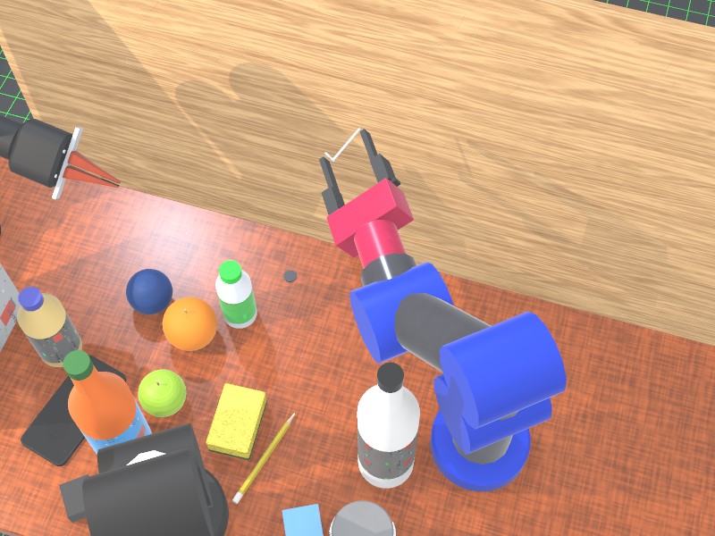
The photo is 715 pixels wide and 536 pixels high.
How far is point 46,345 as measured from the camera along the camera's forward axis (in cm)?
143.6

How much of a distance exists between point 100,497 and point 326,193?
0.621m

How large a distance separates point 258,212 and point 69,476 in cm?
80.8

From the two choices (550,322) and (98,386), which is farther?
(550,322)

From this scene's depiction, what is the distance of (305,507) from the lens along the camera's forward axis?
4.440 feet

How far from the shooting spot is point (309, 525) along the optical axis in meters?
1.342

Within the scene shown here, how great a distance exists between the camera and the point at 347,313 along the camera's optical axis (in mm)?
1540

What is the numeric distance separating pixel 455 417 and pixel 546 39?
21.25 inches

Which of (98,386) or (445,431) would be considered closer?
(98,386)

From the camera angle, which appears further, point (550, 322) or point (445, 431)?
point (550, 322)

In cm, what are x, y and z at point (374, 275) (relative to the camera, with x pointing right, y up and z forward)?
(2.3, -1.0, 138.5)

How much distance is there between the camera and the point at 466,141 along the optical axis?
66.51 inches

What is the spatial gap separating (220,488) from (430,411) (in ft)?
1.011

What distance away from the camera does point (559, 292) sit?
200.9 cm

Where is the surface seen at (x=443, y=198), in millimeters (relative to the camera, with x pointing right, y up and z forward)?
(152, 122, 1853)

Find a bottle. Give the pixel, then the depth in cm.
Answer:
[102,404], 123.9 cm

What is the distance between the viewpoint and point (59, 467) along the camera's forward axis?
1.430m

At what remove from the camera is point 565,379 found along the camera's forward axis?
117.8 cm
